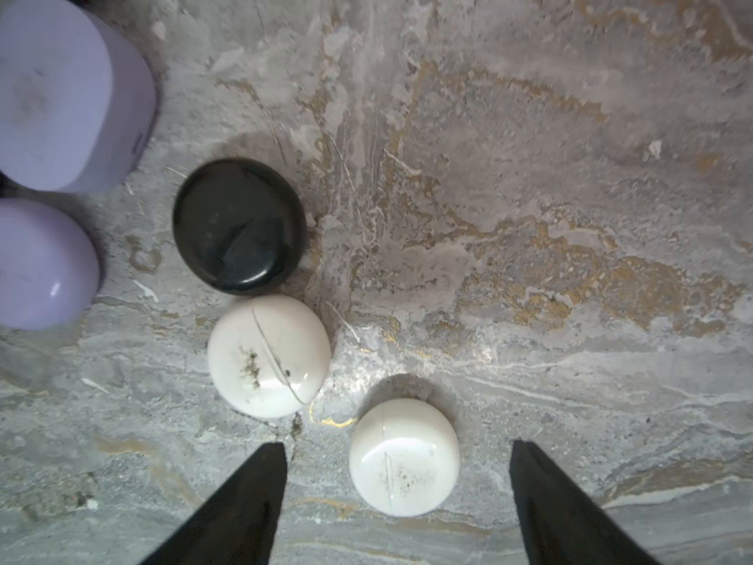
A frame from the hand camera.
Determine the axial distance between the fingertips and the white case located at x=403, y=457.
2.5 centimetres
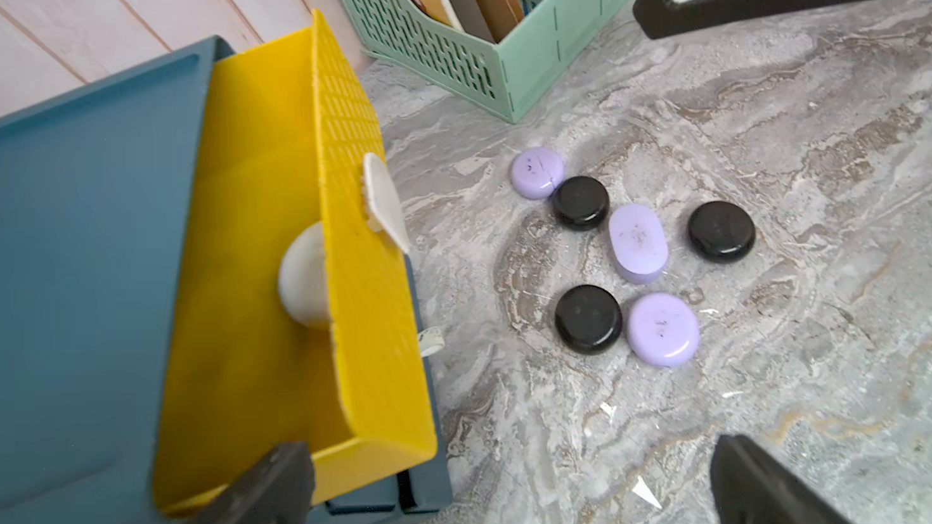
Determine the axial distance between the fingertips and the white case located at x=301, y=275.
8.3 centimetres
